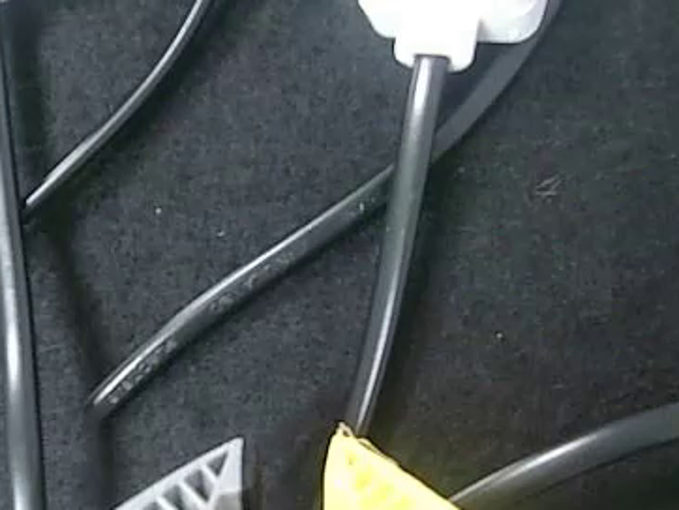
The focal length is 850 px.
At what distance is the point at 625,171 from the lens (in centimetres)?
14.0

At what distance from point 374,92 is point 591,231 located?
0.138 ft

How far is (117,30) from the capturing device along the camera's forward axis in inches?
5.98

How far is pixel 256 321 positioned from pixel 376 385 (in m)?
0.02

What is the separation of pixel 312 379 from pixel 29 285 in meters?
0.05

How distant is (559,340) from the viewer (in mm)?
137

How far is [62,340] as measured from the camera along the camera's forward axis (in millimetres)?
143

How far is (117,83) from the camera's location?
0.493 ft

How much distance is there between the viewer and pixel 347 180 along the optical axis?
0.472 ft

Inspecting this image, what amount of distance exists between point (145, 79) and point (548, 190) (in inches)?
2.75

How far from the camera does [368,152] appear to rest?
0.14 m

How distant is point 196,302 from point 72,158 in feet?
0.11

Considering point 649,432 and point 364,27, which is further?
point 364,27

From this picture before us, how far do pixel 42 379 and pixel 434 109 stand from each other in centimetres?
7.9

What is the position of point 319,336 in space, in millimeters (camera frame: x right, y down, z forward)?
(-3, 13, 140)

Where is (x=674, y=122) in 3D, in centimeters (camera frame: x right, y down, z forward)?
(5.3, -2.1, 14.1)

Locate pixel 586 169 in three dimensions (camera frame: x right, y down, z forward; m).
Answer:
(0.039, -0.013, 0.141)

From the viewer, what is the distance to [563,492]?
0.435 ft

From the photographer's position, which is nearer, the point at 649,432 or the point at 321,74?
the point at 649,432

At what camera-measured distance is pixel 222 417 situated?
0.14 m
